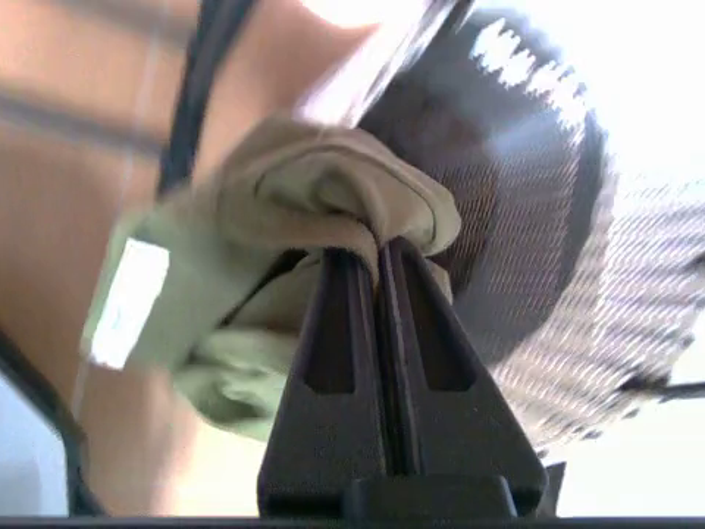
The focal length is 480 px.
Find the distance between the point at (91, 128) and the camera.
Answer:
The point at (91, 128) sits about 23 in away.
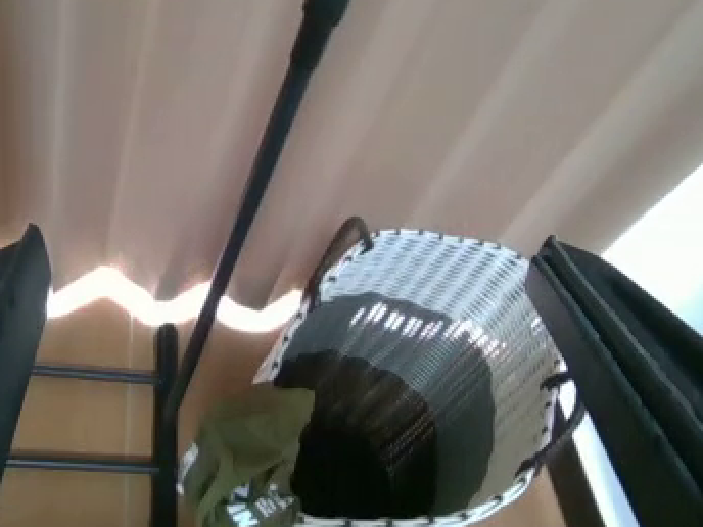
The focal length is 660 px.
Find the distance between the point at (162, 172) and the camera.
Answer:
The point at (162, 172) sits about 36 in away.
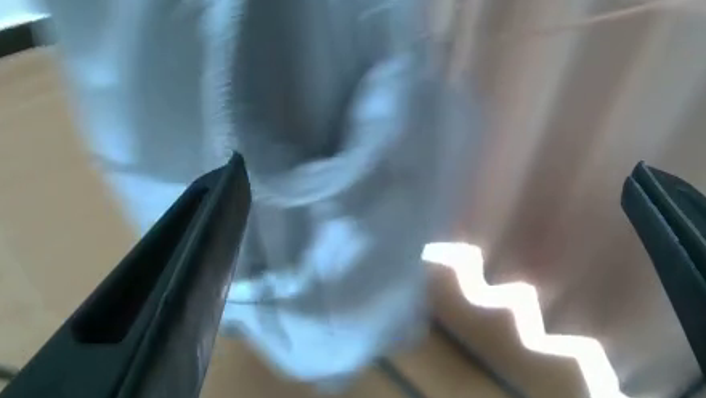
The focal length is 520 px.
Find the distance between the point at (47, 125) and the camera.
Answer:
The point at (47, 125) sits about 62 in away.
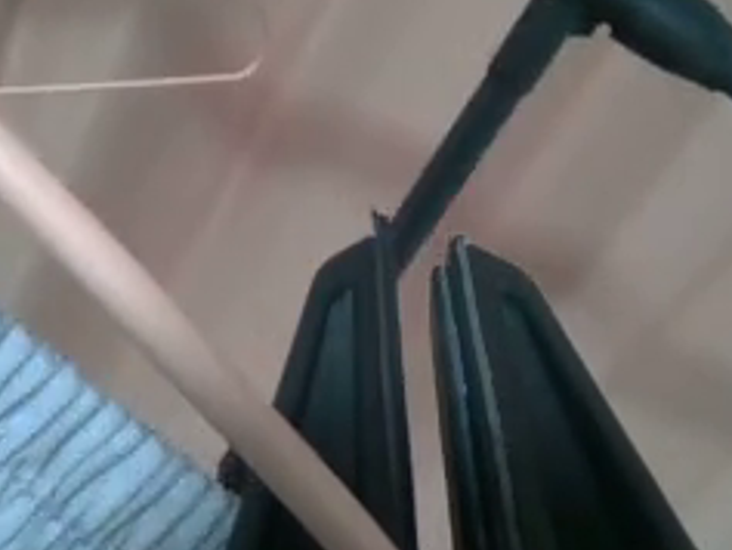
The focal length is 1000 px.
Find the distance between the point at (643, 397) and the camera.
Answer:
The point at (643, 397) sits about 27 in away.
